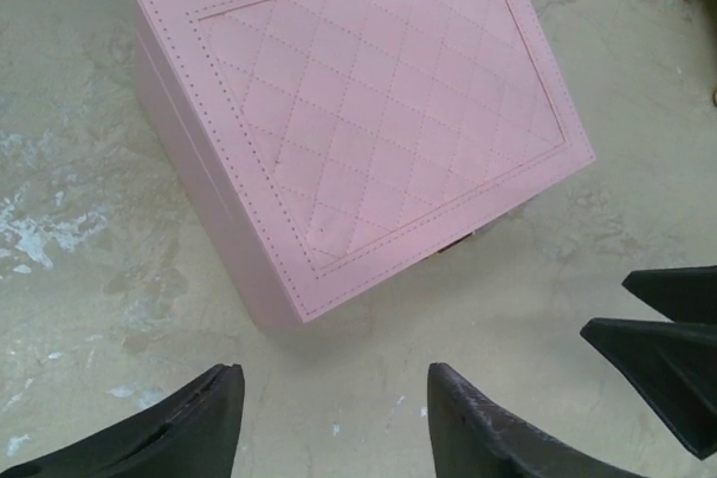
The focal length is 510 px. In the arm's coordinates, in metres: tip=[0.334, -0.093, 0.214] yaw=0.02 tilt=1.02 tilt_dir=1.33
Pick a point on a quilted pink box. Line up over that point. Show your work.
Quilted pink box: pixel (365, 121)
Where the gripper would land: (226, 365)
Error right in the image ≈ 0.049 m
Error up in the image ≈ 0.128 m
Image right, in the arm's axes = (cos(yaw), sin(yaw)) = (cos(0.02), sin(0.02)) = (1.000, 0.020)
Image up, in the arm's axes = (-sin(yaw), cos(yaw)) = (-0.020, 1.000)
Move = error right * image right + error up * image up = 0.049 * (1.000, 0.020) + 0.128 * (-0.020, 1.000) = (0.046, 0.129) m
Target = tip + move = (0.334, -0.093) + (0.046, 0.129) = (0.380, 0.036) m
Length of the move = sqrt(0.046^2 + 0.129^2) = 0.137 m
Lined up already (within 0.02 m)? 0.137 >= 0.02, so no
